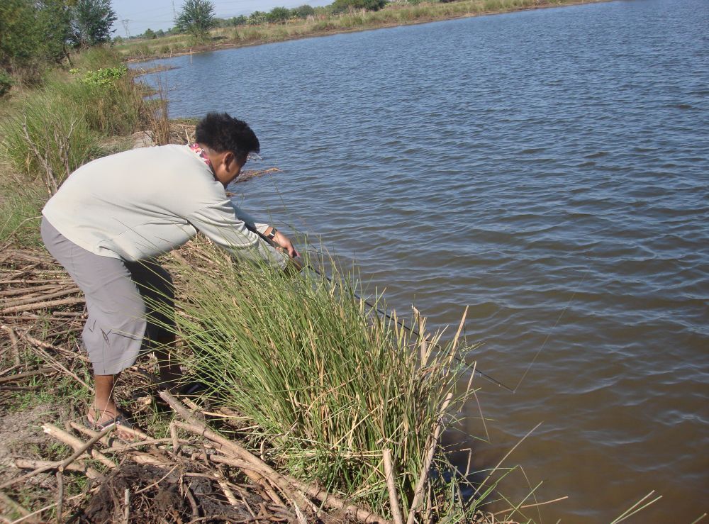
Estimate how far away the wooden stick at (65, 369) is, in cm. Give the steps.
Endpoints: (31, 346), (93, 391)
Actual size ≈ 45.9 cm
Size in pixels = sqrt((93 - 31)^2 + (391 - 346)^2) = 77 px
Focal length ≈ 570 px
Depth = focal length * actual size / size in pixels = 570 * 45.9 / 77 = 339.8 cm
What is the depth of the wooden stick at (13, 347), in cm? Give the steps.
Endpoints: (6, 325), (19, 366)
Actual size ≈ 27.1 cm
Size in pixels = sqrt((19 - 6)^2 + (366 - 325)^2) = 43 px
Depth = focal length * actual size / size in pixels = 570 * 27.1 / 43 = 359.2 cm
